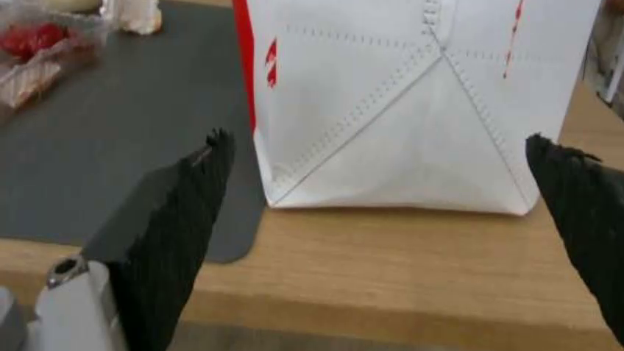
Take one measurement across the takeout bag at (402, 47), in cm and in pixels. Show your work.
Actual size: about 23.0 cm
Endpoints: (240, 47), (585, 47)
Apparent size = 585 - 240 = 345 px
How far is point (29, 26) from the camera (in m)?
0.367
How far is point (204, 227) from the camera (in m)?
0.112
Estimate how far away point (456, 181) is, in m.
0.258
